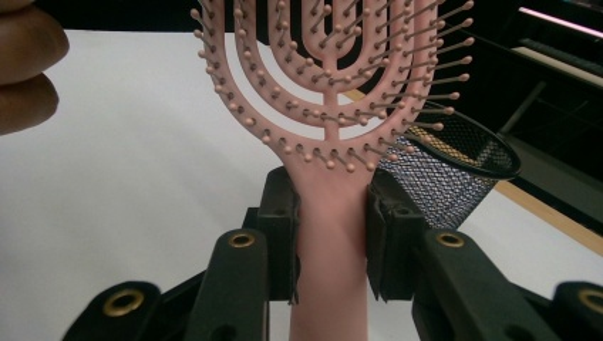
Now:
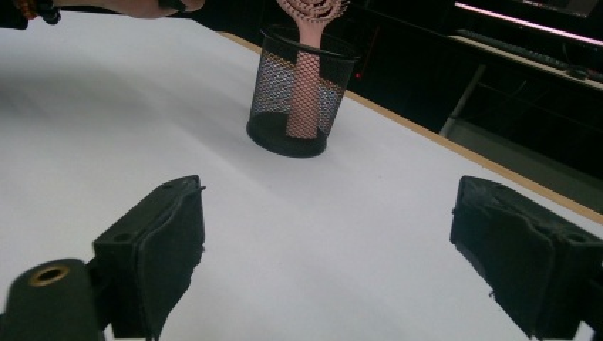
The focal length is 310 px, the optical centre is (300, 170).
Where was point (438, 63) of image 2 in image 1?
[491, 72]
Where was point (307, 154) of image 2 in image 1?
hidden
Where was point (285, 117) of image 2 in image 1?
hidden
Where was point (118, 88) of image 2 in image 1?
[186, 158]
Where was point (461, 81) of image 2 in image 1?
[515, 95]
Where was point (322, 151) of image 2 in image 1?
hidden
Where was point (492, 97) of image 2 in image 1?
[549, 114]
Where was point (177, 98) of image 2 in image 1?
[253, 170]
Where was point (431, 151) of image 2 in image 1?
[545, 238]
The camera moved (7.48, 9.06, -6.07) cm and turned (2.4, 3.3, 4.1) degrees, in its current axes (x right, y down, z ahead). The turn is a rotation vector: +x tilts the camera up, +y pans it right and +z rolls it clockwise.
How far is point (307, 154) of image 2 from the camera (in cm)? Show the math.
Same point in image 1: hidden, so can't triangulate
Depth by eye: about 29.3 cm
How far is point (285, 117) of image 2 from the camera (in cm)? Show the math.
Same point in image 1: hidden, so can't triangulate
Depth by eye: about 27.0 cm
